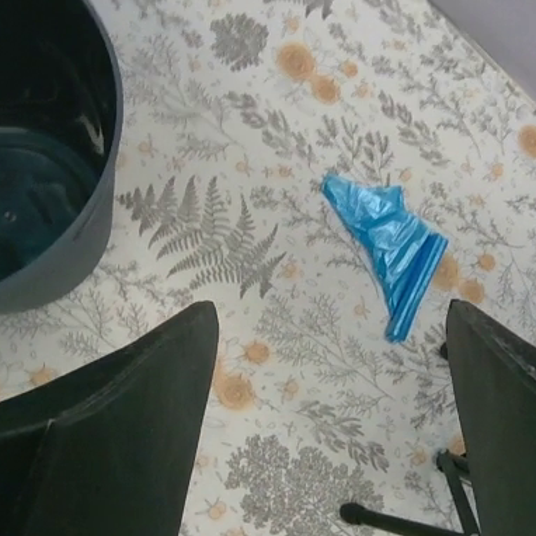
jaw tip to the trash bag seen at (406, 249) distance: 16 in
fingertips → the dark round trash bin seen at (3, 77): 14 in
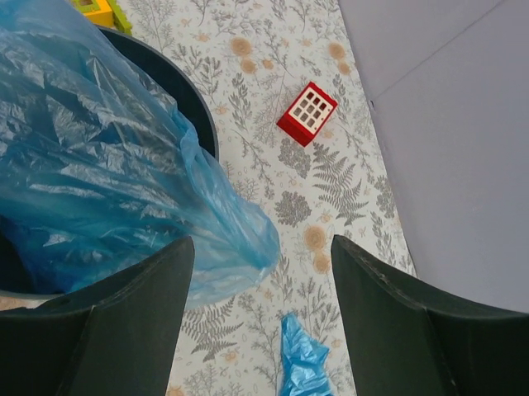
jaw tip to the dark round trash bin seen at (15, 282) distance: 7 in
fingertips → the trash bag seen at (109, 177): 3 in
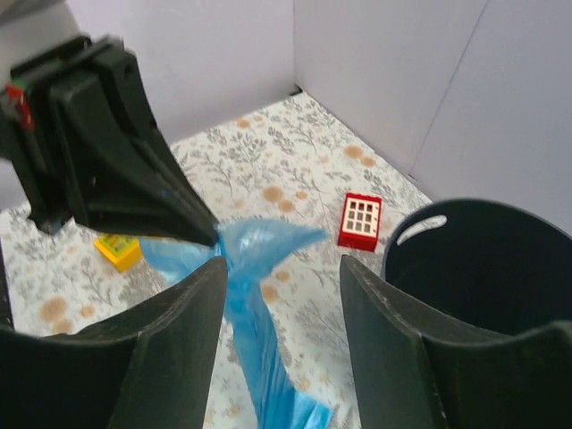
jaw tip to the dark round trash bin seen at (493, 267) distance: 13 in
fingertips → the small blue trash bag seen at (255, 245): 4 in
